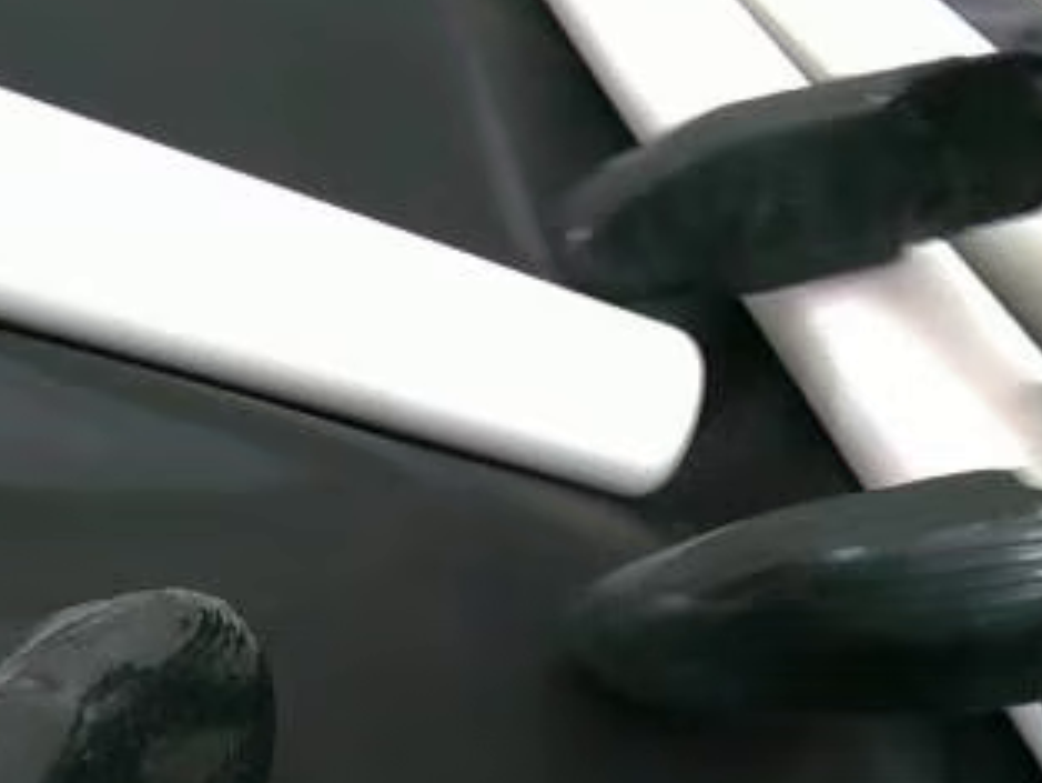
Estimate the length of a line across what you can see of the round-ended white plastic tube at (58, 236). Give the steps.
Physical size: about 2.4 cm
Endpoints: (27, 326), (98, 125)
Size in the image = sqrt((98 - 27)^2 + (326 - 125)^2) = 213 px
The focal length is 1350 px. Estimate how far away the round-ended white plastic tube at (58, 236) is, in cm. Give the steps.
Distance = focal length * physical size / size in the image = 1350 * 2.4 / 213 = 15.2 cm
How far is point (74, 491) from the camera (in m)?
0.15
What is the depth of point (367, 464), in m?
0.17
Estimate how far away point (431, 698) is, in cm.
15.5
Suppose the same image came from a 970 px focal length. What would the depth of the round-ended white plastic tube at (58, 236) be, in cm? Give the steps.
Distance = focal length * physical size / size in the image = 970 * 2.4 / 213 = 10.9 cm
